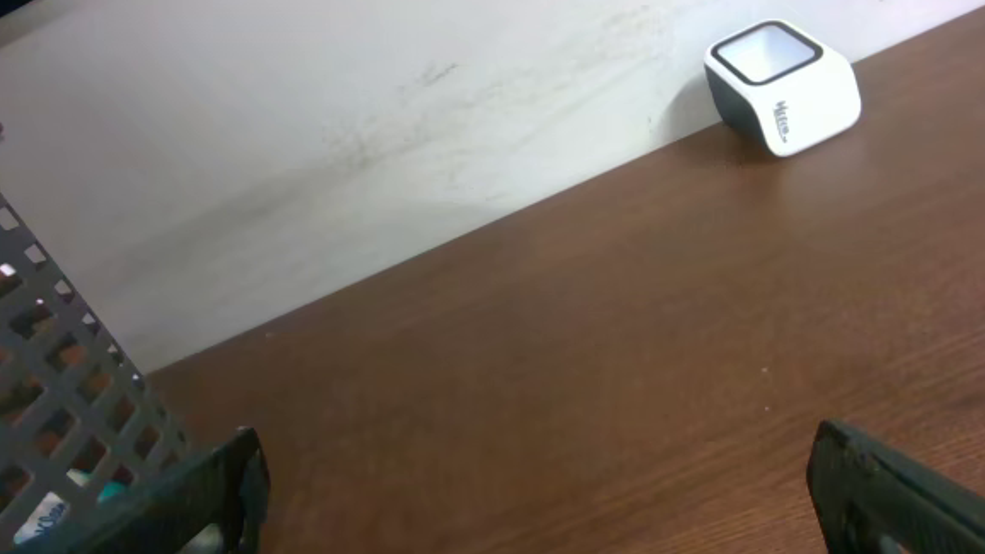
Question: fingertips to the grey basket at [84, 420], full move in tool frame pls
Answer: 23.8 cm to the left, then 12.9 cm down, then 14.7 cm forward

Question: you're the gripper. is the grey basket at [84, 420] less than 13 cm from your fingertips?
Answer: No

